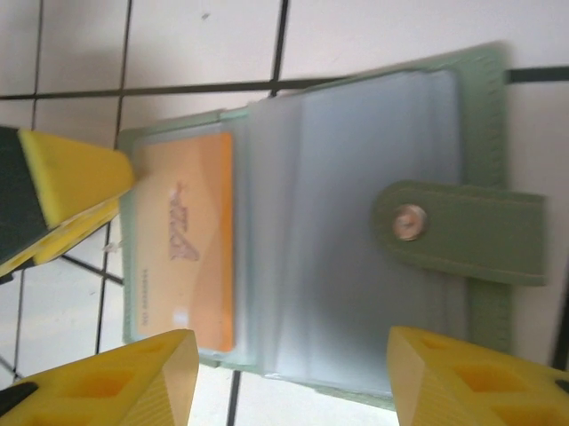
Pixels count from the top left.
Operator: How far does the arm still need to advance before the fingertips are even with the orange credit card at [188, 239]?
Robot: 5.8cm.
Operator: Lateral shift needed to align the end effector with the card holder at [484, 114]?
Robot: Right 5.3cm.
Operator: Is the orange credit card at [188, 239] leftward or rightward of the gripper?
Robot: Left.
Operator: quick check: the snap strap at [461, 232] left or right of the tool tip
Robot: Right.
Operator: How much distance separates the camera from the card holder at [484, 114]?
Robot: 9.5cm.
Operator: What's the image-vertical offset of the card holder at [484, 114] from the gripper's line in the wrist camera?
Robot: Up 5.5cm.
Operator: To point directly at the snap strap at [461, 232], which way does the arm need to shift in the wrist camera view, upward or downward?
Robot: Up.
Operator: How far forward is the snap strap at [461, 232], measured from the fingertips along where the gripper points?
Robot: 0.8cm.
